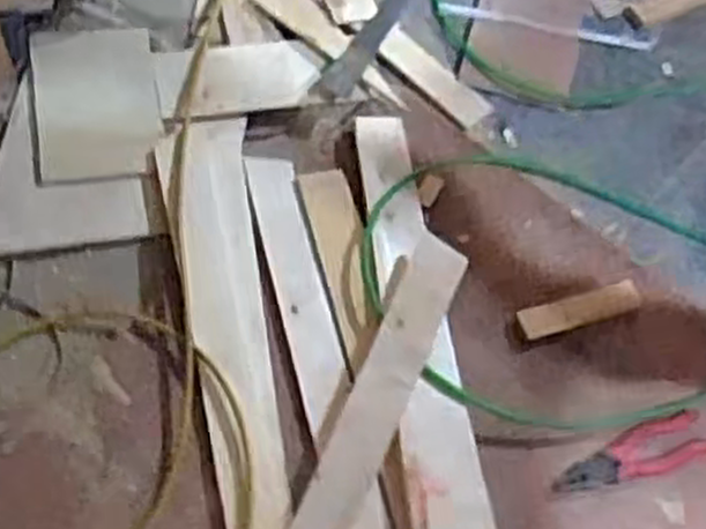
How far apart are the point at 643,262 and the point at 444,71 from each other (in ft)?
1.174

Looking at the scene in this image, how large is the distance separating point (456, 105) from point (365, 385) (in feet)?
1.425

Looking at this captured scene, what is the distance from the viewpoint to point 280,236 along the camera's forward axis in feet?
3.711

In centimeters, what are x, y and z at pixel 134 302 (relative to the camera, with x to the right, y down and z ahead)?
(-25.8, 4.4, 107.4)

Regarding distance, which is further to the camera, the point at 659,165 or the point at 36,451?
the point at 659,165

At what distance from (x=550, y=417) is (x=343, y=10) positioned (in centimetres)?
61.0

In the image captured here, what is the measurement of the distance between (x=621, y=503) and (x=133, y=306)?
60.4 centimetres

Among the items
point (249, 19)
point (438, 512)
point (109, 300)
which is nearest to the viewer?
point (438, 512)

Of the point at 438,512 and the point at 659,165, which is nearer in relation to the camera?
the point at 438,512

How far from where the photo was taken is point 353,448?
0.989 meters

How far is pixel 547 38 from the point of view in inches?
52.46

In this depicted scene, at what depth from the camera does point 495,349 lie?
3.575 ft

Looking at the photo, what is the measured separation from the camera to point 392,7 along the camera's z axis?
1.319 meters

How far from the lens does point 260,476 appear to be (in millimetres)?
1009

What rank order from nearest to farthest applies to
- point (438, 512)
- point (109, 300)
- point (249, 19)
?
point (438, 512)
point (109, 300)
point (249, 19)

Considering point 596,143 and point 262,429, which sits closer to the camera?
point 262,429

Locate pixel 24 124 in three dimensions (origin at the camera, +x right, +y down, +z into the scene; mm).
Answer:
(-414, -178, 1139)

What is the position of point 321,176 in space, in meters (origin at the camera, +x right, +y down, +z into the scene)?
(-0.041, -0.111, 1.173)

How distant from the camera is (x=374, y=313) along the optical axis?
109.5 centimetres

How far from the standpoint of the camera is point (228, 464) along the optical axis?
101.2 cm

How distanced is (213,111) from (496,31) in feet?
1.362

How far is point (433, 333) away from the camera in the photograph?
106.0 centimetres

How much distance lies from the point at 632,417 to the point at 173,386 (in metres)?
0.522
